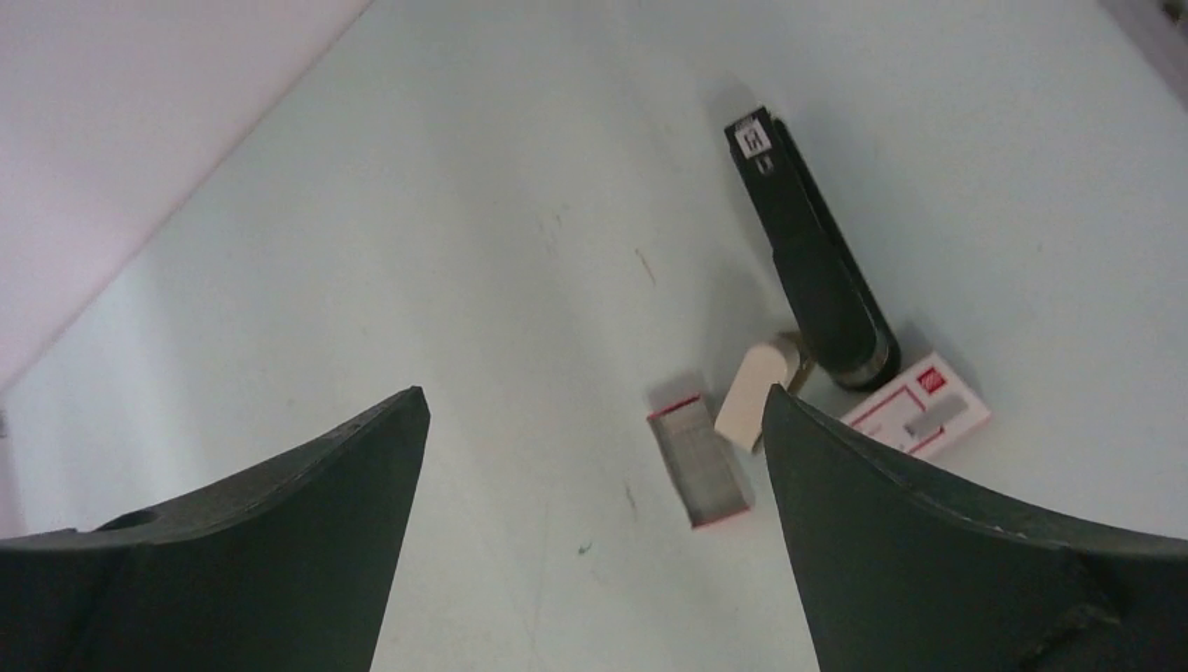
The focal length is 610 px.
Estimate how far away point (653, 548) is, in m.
0.357
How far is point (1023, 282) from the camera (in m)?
0.278
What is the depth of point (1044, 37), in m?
0.277
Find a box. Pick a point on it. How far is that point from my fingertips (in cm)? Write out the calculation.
Where the fingertips would meet: at (592, 404), depth ≈ 14.9 cm
Box: at (926, 409), depth ≈ 28.1 cm
Forward = object depth − fingertip depth = 28.1 − 14.9 = 13.2 cm
Right of the fingertips ≈ 15.5 cm
Down from the fingertips ≈ 1.7 cm
Total distance = √(forward² + right² + down²) = √(13.2² + 15.5² + 1.7²) = 20.4 cm
